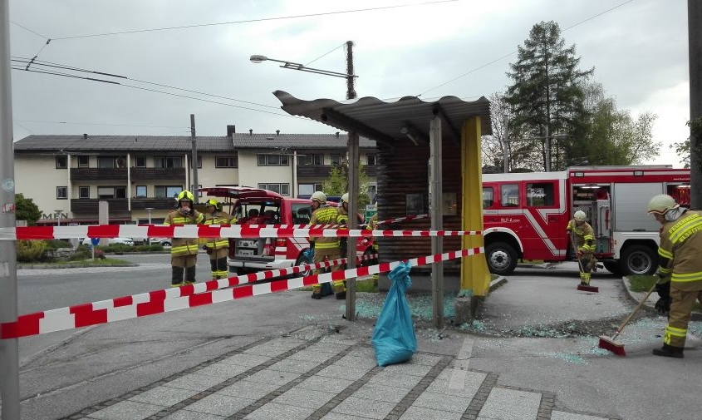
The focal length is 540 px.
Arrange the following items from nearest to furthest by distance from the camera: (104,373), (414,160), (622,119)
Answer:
(104,373) < (414,160) < (622,119)

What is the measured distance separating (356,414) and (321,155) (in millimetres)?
48911

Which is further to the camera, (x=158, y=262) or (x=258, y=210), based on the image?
(x=158, y=262)

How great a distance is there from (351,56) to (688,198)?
1168cm

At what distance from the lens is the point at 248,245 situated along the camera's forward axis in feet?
38.6

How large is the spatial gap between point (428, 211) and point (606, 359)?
451cm

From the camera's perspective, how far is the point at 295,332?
20.3 ft

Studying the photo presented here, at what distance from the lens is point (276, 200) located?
39.5 ft

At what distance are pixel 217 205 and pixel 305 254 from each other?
2.37m

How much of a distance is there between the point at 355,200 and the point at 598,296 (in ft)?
17.6

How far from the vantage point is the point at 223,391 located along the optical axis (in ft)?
13.5

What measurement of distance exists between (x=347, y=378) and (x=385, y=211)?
5421 millimetres

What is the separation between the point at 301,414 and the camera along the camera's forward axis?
3697 millimetres

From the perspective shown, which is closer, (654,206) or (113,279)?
(654,206)

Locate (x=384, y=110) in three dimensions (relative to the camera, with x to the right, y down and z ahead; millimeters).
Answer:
(407, -1222, 6637)

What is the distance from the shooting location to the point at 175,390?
413cm

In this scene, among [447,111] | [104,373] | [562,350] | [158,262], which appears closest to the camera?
[104,373]

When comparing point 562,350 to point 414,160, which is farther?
point 414,160

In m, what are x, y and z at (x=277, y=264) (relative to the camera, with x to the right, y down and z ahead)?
(-1.56, 1.14, 11.44)

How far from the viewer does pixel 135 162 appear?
50.4 m

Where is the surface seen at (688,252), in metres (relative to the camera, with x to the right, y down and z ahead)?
(3.40, 0.43, 5.46)

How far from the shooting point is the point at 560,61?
40156mm

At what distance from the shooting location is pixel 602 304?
8.74m
